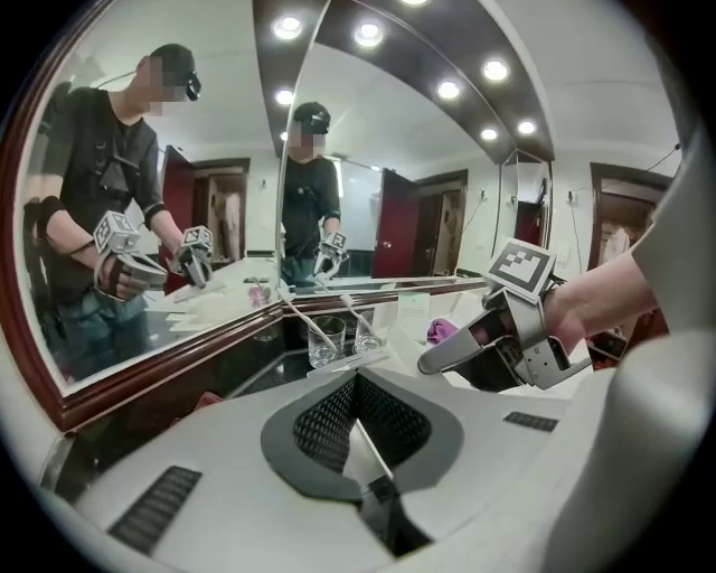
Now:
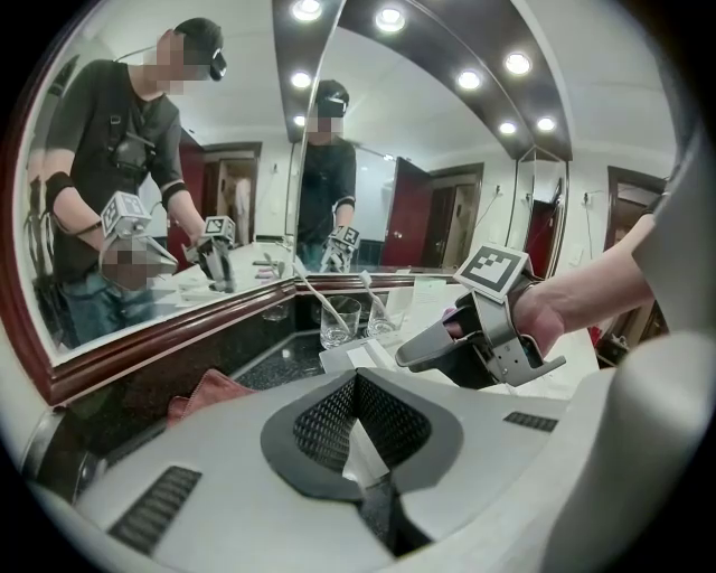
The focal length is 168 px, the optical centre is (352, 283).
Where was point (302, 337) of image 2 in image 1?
[292, 356]
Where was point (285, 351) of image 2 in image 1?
[276, 371]
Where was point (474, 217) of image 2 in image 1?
[462, 222]
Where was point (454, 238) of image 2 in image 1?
[443, 244]
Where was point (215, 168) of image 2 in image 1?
[205, 184]
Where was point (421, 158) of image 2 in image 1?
[406, 168]
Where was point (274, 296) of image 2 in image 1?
[262, 320]
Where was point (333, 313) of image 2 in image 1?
[319, 333]
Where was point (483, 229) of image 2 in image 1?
[471, 234]
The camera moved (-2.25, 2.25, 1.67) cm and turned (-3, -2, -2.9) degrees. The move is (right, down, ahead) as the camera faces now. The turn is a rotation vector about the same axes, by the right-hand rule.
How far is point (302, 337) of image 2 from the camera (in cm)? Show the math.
Match in image 1: (292, 356)
Lens distortion: small
With the camera's turn undone = (292, 356) rotated by (3, 2, 2.9) degrees = (296, 342)
Parallax in x = 296 - 302 = -6 px, too small to triangulate
Depth ≈ 34.5 cm
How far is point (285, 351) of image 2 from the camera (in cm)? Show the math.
Match in image 1: (276, 371)
Lens distortion: too large to triangulate
Depth ≈ 29.6 cm
